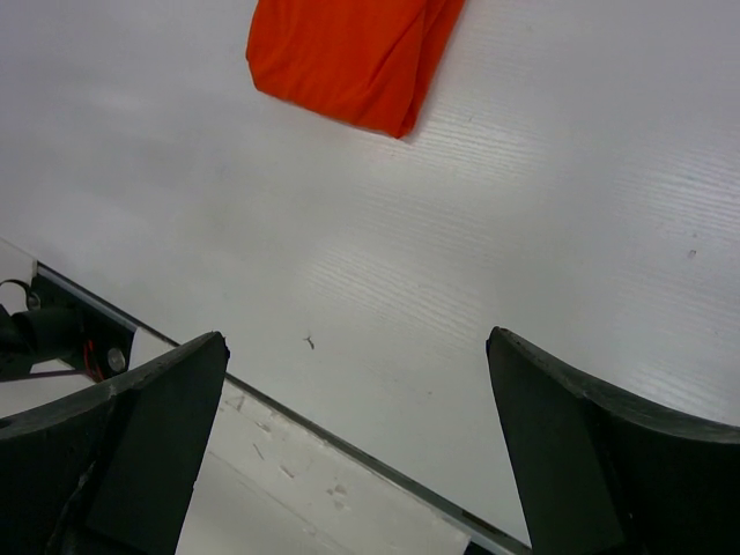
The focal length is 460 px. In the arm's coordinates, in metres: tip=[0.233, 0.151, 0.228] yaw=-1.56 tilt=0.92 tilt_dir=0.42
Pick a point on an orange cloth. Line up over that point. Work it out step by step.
Orange cloth: at (355, 63)
Going straight down, the gripper lands at: (496, 291)
Offset right in the picture ≈ -0.091 m
Offset up in the picture ≈ 0.164 m
Picture right, in the arm's axes = (cos(yaw), sin(yaw)) = (cos(-1.56), sin(-1.56)) = (0.011, -1.000)
Picture up, in the arm's axes = (-sin(yaw), cos(yaw)) = (1.000, 0.011)
Move = offset right × picture right + offset up × picture up = -0.091 × (0.011, -1.000) + 0.164 × (1.000, 0.011) = (0.163, 0.093) m
New position = tip + move = (0.233, 0.151) + (0.163, 0.093) = (0.396, 0.244) m
Length of the move = √(0.163² + 0.093²) = 0.188 m
Lined up before the move (within 0.02 m)? 0.188 ≥ 0.02, so no
